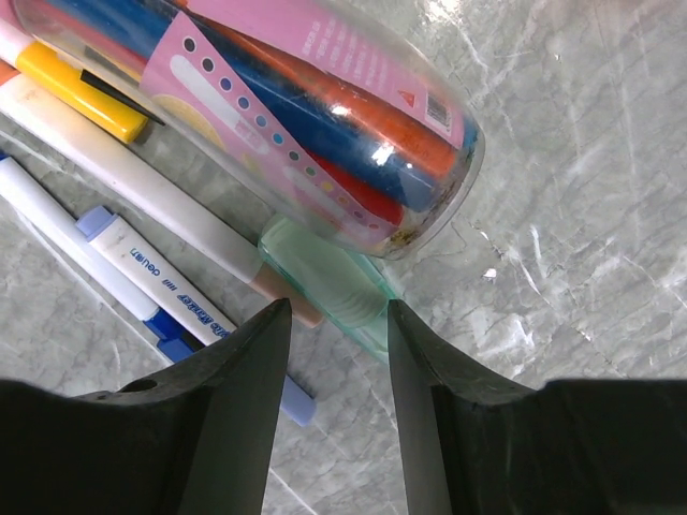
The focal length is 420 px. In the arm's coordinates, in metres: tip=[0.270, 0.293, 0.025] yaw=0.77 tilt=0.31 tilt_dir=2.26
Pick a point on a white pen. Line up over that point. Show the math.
White pen: at (161, 284)
Spot straight below the gripper: (336, 306)
Error right in the picture ≈ -0.061 m
Error up in the picture ≈ 0.008 m
Picture right, in the arm's axes = (cos(yaw), sin(yaw)) = (cos(0.77), sin(0.77)) = (0.718, 0.696)
Picture up, in the arm's axes = (-sin(yaw), cos(yaw)) = (-0.696, 0.718)
Move = error right × picture right + error up × picture up = -0.061 × (0.718, 0.696) + 0.008 × (-0.696, 0.718) = (-0.049, -0.037) m
New position = tip + move = (0.270, 0.293) + (-0.049, -0.037) = (0.221, 0.256) m
Distance to move = √((-0.049)² + (-0.037)²) = 0.061 m
Already lined up (within 0.02 m)? 0.061 ≥ 0.02, so no
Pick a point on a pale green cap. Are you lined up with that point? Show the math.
Pale green cap: at (322, 274)
Spot straight below the gripper: (336, 306)
Error right in the picture ≈ -0.004 m
Error up in the picture ≈ 0.013 m
Picture right, in the arm's axes = (cos(yaw), sin(yaw)) = (cos(0.77), sin(0.77)) = (0.718, 0.696)
Picture up, in the arm's axes = (-sin(yaw), cos(yaw)) = (-0.696, 0.718)
Move = error right × picture right + error up × picture up = -0.004 × (0.718, 0.696) + 0.013 × (-0.696, 0.718) = (-0.012, 0.007) m
New position = tip + move = (0.270, 0.293) + (-0.012, 0.007) = (0.258, 0.300) m
Distance to move = √((-0.012)² + 0.007²) = 0.014 m
Lined up (within 0.02 m)? 0.014 < 0.02, so yes
